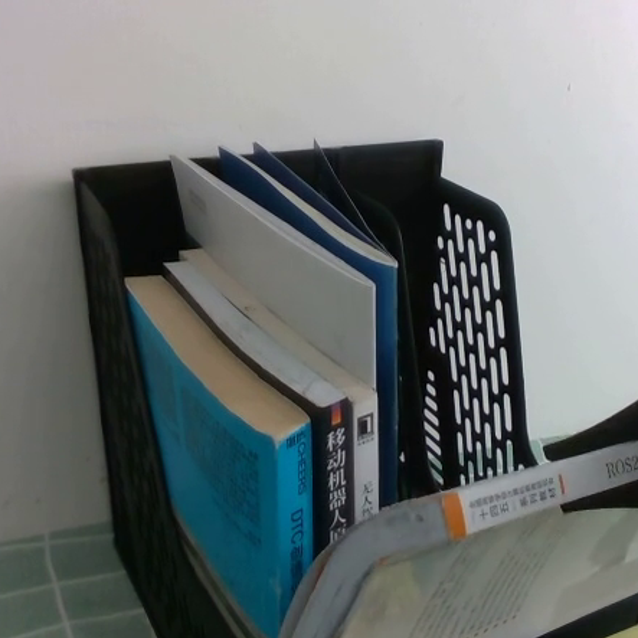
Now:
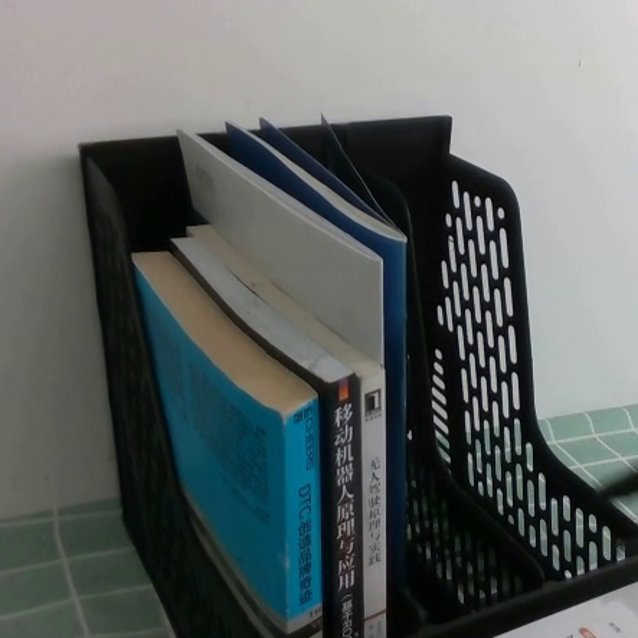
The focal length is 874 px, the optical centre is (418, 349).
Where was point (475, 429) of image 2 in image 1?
[468, 451]
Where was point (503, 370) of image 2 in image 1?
[495, 392]
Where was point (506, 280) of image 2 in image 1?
[497, 302]
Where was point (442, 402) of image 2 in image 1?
[435, 423]
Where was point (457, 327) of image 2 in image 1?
[449, 349]
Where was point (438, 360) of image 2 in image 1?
[431, 382]
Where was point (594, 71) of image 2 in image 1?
[583, 95]
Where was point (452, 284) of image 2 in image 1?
[444, 306]
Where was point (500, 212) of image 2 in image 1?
[491, 235]
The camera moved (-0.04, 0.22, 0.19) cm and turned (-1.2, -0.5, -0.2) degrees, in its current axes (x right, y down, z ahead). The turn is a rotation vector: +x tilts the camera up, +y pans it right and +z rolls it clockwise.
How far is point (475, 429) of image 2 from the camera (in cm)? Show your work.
Same point in image 1: (468, 451)
Lens distortion: small
Without the rotation = (468, 451) rotated by (1.2, 0.5, 0.2) degrees = (475, 433)
Parallax in y = 433 - 429 = 4 px, too small to triangulate
Depth by eye ≈ 64.8 cm
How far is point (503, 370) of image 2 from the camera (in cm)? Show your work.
Same point in image 1: (495, 392)
Lens distortion: small
Without the rotation = (495, 392) rotated by (1.2, 0.5, 0.2) degrees = (503, 374)
Parallax in y = 374 - 370 = 4 px, too small to triangulate
Depth by eye ≈ 61.3 cm
